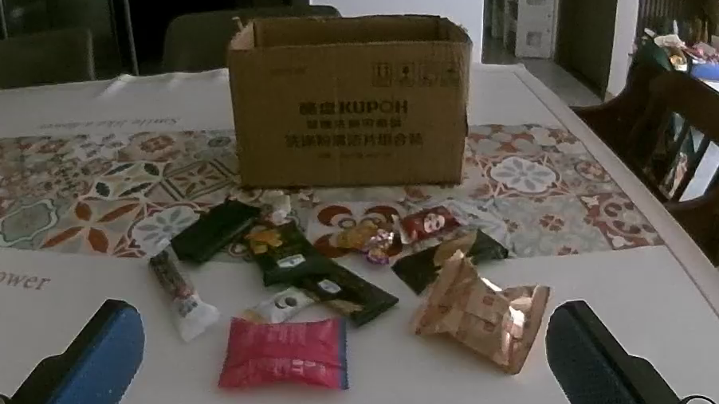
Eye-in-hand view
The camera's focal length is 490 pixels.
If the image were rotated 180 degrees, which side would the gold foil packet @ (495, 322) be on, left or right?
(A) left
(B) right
A
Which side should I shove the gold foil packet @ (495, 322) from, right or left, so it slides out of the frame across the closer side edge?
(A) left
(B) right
A
